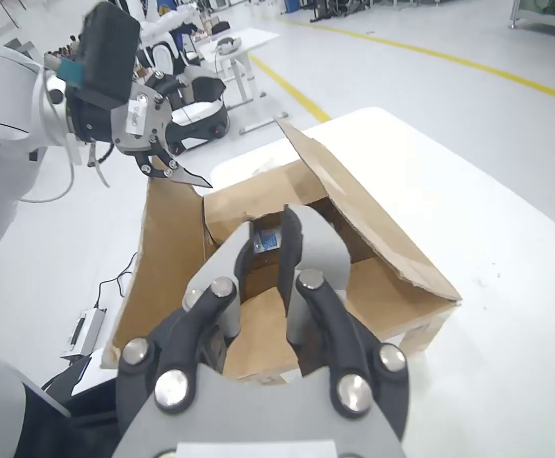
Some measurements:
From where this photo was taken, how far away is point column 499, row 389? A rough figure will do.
28 centimetres.
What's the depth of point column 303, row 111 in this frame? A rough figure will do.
Looks like 217 centimetres.
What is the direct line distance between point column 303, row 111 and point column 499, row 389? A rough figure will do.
Just about 227 centimetres.
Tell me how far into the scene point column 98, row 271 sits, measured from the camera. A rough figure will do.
148 centimetres.
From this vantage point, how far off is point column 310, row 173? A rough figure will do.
It's 39 centimetres away.
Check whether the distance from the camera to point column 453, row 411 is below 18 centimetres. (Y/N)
N
